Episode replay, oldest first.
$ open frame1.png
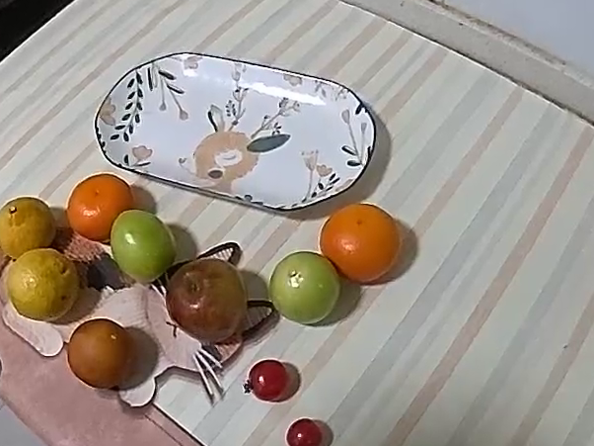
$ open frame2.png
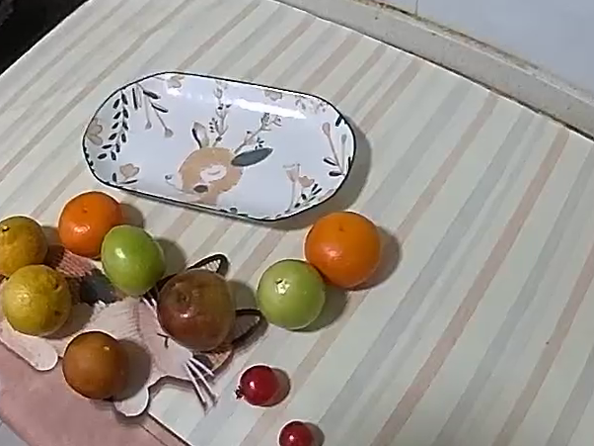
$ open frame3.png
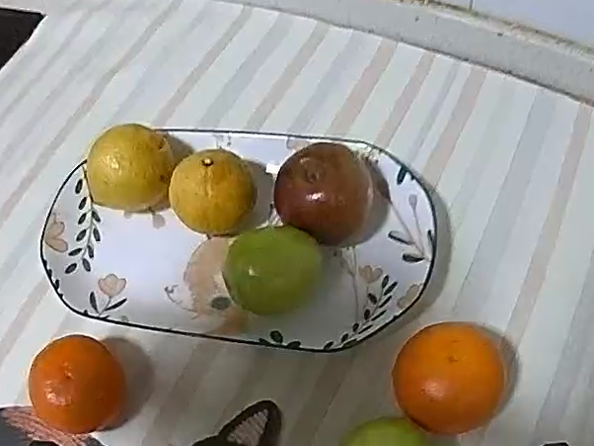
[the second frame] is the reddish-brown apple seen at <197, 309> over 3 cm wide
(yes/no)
Yes

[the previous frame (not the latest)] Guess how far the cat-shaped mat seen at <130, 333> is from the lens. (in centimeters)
Roughly 52.4 cm.

